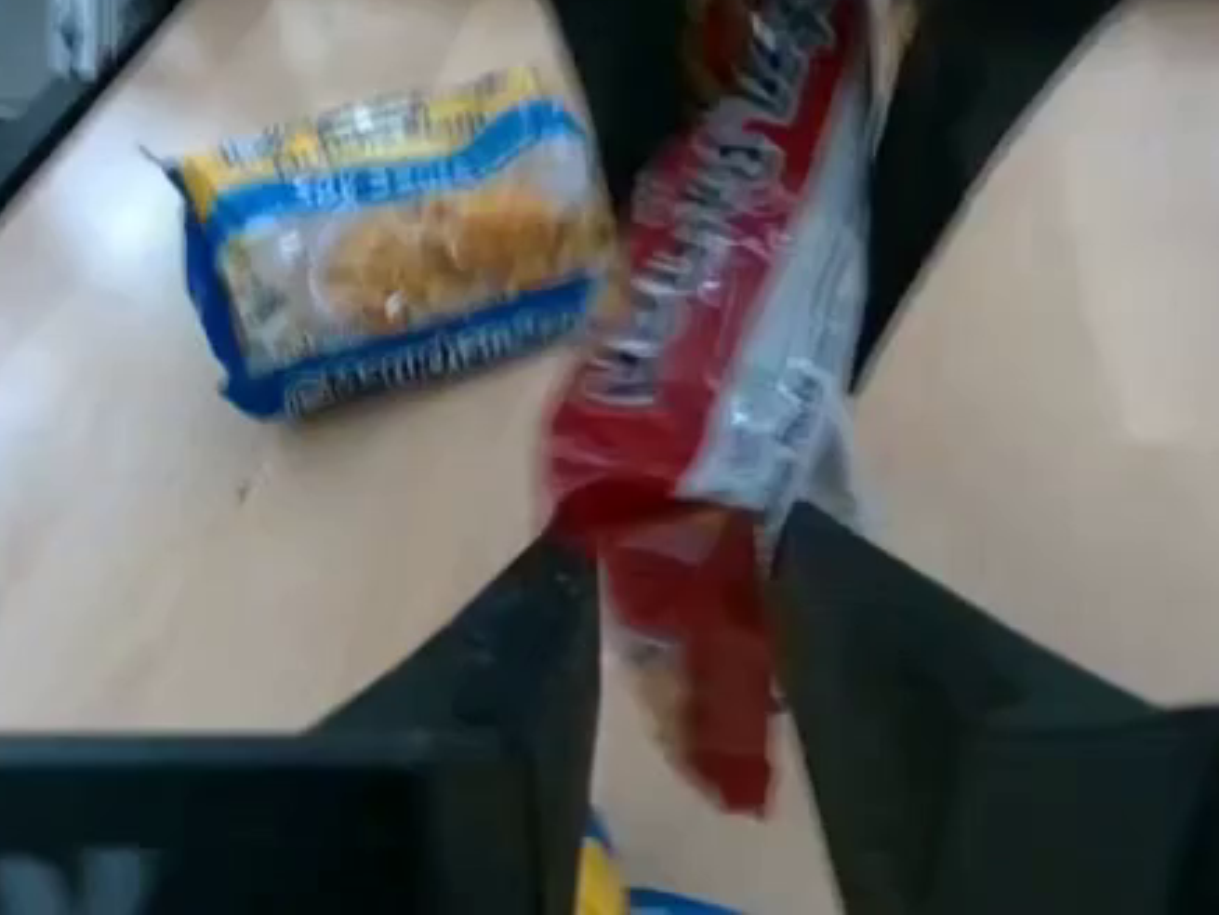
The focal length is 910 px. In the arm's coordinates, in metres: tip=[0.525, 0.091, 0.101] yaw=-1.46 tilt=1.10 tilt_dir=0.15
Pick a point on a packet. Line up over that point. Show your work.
Packet: at (726, 274)
Where the gripper would land: (669, 564)
Error right in the image: about 0.009 m
Error up in the image: about 0.025 m
Image right, in the arm's axes = (cos(yaw), sin(yaw)) = (cos(-1.46), sin(-1.46)) = (0.111, -0.994)
Image up, in the arm's axes = (-sin(yaw), cos(yaw)) = (0.994, 0.111)
Move = error right * image right + error up * image up = 0.009 * (0.111, -0.994) + 0.025 * (0.994, 0.111) = (0.026, -0.006) m
Goal = tip + move = (0.525, 0.091) + (0.026, -0.006) = (0.551, 0.085) m
Length of the move = sqrt(0.026^2 + (-0.006)^2) = 0.027 m
Lined up before the move (within 0.02 m)? 0.027 >= 0.02, so no
